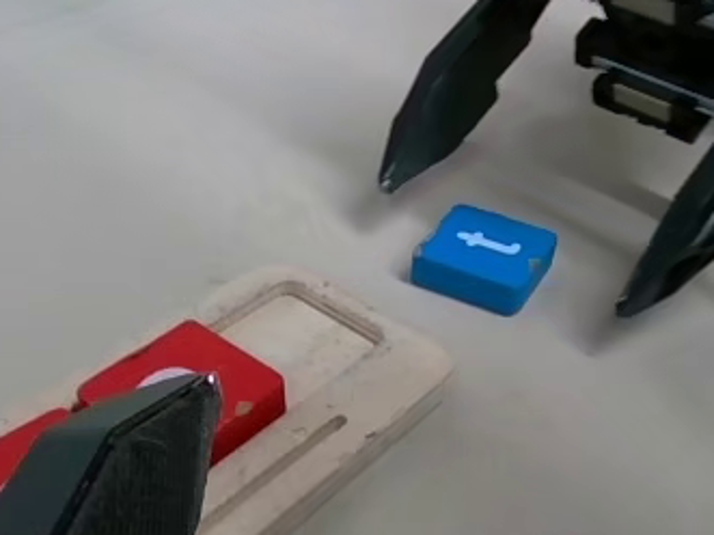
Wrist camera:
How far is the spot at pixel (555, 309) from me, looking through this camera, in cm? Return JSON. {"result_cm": 21.9}
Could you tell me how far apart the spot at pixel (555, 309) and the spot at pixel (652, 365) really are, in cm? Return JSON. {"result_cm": 3.0}
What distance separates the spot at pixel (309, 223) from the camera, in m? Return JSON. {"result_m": 0.248}
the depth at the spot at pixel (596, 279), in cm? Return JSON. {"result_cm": 23.0}
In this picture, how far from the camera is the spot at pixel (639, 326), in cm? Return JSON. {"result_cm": 21.3}
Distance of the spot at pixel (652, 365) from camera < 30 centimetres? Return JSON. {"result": true}
